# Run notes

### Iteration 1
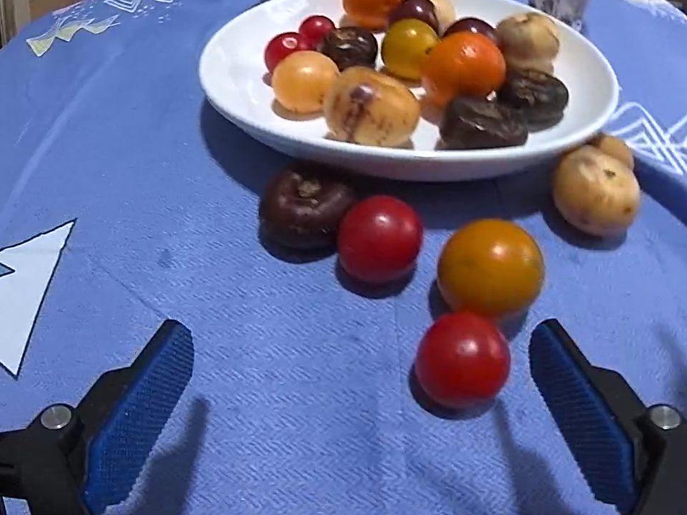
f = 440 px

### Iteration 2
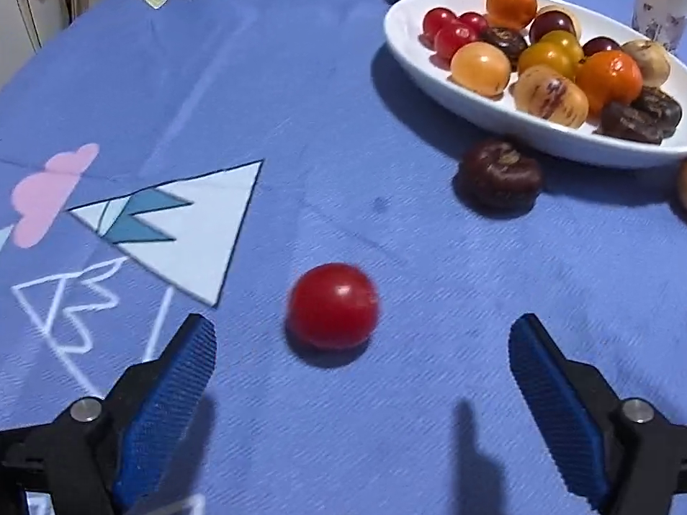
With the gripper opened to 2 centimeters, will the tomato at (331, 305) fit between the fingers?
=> No.

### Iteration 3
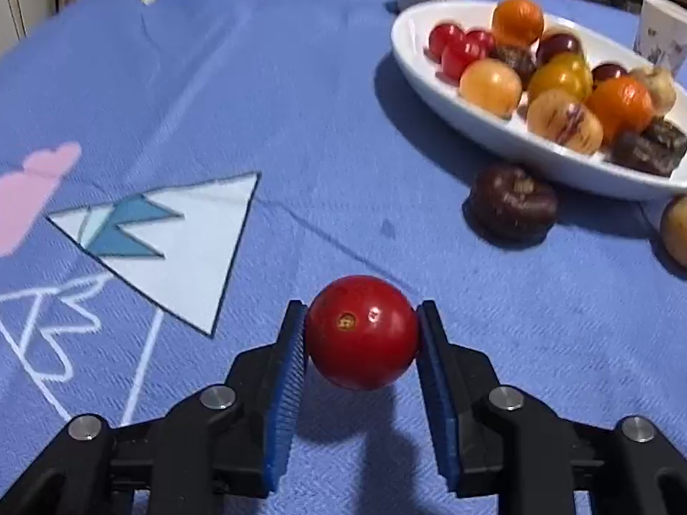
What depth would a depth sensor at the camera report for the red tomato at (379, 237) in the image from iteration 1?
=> Roughly 15.4 centimeters.
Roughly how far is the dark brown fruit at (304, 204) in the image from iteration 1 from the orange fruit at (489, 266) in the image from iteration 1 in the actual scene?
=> Roughly 7.6 centimeters.
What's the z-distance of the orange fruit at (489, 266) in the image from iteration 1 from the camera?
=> Roughly 13.9 centimeters.
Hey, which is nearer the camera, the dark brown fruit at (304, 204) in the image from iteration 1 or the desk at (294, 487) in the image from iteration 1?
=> The desk.
